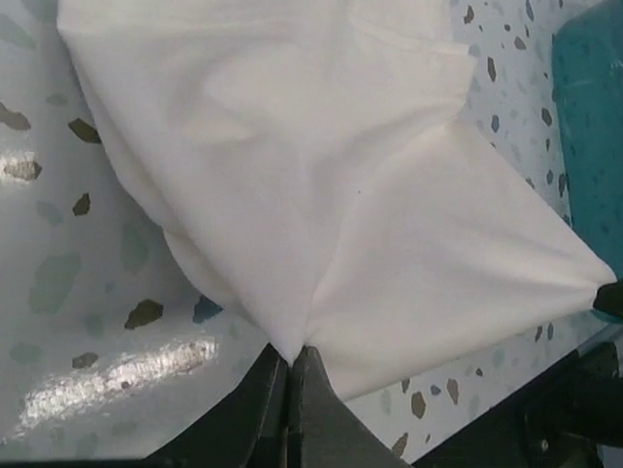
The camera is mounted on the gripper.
[request] Point (211, 253) is how far from the camera, in centimetres? Round it. Leave out the unit.
[reply] 18
[request] Point (373, 88) — depth, in centimetres? Round it. Leave out the unit.
[reply] 29
[request] Given point (523, 337) and point (133, 133), return the one farther from the camera.
[reply] point (523, 337)
[request] Of point (391, 43) and point (2, 54), which one is farther from the camera?
[reply] point (391, 43)
[request] Report the depth value at point (90, 159). Answer in centimetres. Round it. Leave out the unit.
[reply] 23
[request] Checking: how far is point (391, 43) from point (133, 133), in centimetres? Round it. Leave out the unit.
[reply] 18
